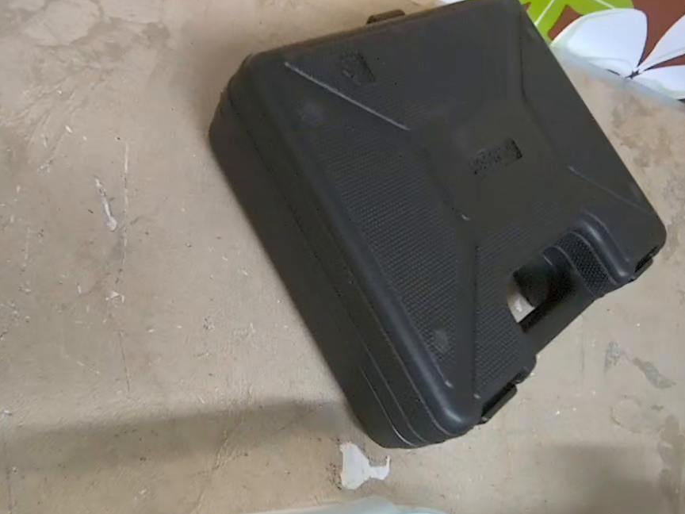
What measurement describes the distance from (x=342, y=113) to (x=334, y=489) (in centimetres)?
16.9

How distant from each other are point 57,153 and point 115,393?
0.113 meters

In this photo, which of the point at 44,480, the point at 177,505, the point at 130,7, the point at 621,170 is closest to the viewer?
the point at 44,480

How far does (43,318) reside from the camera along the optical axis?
0.693 feet

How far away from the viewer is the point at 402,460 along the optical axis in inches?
11.23

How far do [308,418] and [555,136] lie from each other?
0.704 feet

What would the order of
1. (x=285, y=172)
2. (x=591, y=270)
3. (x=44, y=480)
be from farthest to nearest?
(x=591, y=270)
(x=285, y=172)
(x=44, y=480)

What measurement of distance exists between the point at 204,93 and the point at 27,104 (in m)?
0.097

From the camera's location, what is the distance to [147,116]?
27.7 cm

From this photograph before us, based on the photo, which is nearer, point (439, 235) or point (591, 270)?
point (439, 235)

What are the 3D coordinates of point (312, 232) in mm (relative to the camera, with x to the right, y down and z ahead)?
(-16, -10, 247)

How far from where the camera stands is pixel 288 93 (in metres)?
0.246

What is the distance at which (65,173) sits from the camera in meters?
0.240

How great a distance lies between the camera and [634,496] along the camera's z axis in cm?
37.0

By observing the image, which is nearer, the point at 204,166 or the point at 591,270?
the point at 204,166

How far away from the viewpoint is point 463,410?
235 millimetres

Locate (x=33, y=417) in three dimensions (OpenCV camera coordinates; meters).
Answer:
(-0.126, 0.061, 0.196)

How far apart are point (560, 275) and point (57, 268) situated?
0.283m

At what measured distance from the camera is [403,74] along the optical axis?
0.293m

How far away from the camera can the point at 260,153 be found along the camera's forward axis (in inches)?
10.03

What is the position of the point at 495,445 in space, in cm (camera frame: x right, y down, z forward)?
(8.5, 10.3, 32.3)

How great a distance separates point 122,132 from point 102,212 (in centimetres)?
4.6
